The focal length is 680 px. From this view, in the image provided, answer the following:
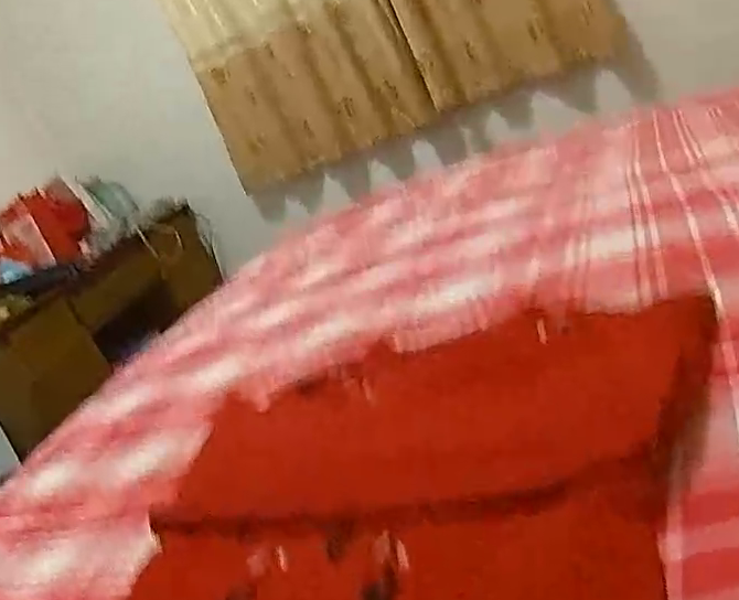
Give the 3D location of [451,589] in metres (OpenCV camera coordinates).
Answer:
(0.038, 0.130, 0.284)

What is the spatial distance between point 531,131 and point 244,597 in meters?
2.176

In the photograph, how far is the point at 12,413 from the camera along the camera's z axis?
6.579ft

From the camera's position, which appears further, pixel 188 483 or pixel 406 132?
pixel 406 132

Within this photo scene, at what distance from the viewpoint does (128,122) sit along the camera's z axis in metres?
2.793

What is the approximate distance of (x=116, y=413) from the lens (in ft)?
2.884

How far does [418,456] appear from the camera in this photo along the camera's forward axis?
1.299 feet

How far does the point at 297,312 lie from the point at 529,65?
1.614 m

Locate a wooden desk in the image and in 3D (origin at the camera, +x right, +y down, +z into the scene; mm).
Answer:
(71, 353), at (-980, 131, 2083)

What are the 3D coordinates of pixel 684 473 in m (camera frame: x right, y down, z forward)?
(0.155, 0.078, 0.297)

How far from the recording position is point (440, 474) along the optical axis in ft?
1.207

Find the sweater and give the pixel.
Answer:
[490, 419]

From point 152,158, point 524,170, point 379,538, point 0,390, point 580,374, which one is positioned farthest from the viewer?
point 152,158

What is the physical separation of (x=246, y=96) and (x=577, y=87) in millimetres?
1204

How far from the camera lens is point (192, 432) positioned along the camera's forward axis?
2.235 feet

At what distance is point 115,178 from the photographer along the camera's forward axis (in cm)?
293.0

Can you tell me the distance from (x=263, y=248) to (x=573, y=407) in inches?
100.70

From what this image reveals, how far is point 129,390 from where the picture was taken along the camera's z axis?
95.4 centimetres

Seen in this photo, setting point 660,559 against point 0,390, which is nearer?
point 660,559
